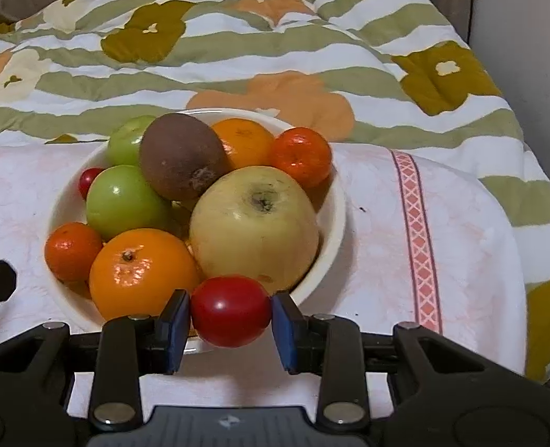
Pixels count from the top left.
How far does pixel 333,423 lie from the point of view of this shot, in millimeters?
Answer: ~58 mm.
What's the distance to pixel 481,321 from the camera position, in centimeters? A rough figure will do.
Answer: ~21 cm.
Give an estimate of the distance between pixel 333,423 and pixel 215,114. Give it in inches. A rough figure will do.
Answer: ~11 in.
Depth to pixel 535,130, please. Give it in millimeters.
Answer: ~805 mm.
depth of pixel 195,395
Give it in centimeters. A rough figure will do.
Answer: ~20 cm.
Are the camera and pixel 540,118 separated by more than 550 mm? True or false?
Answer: True.
